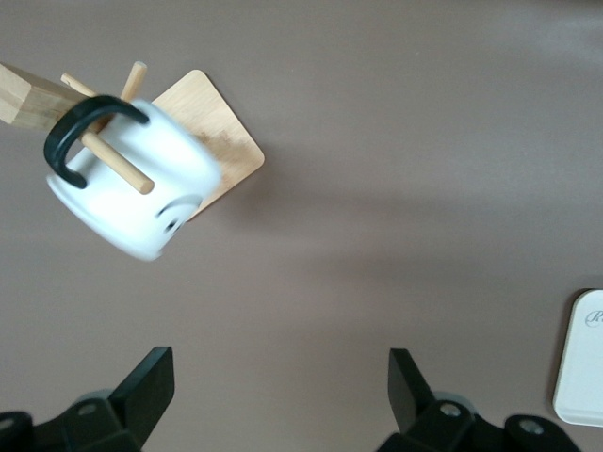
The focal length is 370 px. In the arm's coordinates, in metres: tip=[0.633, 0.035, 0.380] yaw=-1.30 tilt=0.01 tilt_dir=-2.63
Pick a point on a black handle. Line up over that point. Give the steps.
Black handle: pixel (97, 107)
Going straight down, the gripper lands at: (297, 246)
Gap right in the picture ≈ -0.108 m
Gap up in the picture ≈ 0.130 m
Picture right, in the arm's axes = (cos(yaw), sin(yaw)) = (cos(-1.30), sin(-1.30)) = (0.267, -0.964)
Picture up, in the arm's axes = (-sin(yaw), cos(yaw)) = (0.964, 0.267)
Move = gap right × picture right + gap up × picture up = -0.108 × (0.267, -0.964) + 0.130 × (0.964, 0.267) = (0.096, 0.139) m
Goal = tip + move = (0.633, 0.035) + (0.096, 0.139) = (0.729, 0.174) m
Length of the move = √(0.096² + 0.139²) = 0.169 m
Lined up to begin with (within 0.02 m)? 0.169 ≥ 0.02, so no
